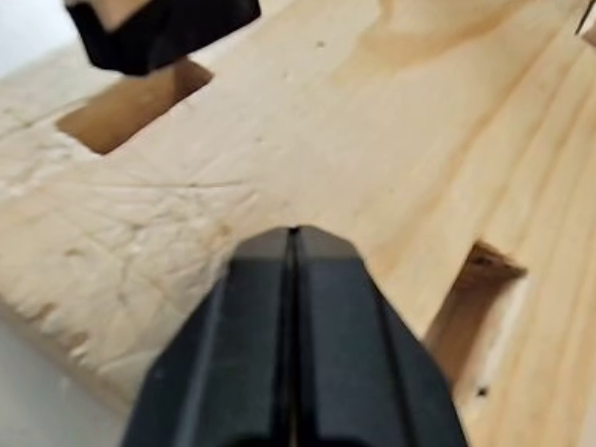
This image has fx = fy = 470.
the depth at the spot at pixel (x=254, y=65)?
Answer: About 5.2 inches.
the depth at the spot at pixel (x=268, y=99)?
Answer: About 5.0 inches.
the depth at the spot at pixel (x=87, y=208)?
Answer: About 3.8 inches.
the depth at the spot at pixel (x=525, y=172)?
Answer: About 5.4 inches.
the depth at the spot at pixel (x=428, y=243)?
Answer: About 4.5 inches.
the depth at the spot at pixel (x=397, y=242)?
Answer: About 4.5 inches.
